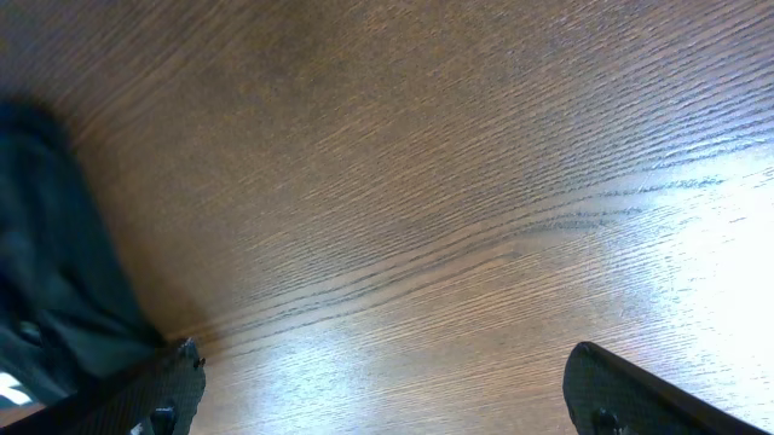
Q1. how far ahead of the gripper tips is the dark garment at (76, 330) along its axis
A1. 6.1 inches.

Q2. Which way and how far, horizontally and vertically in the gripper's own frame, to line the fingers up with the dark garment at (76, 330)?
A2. Left: 9.1 inches, down: 5.0 inches.

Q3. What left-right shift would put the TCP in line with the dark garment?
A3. Left: 9.1 inches.

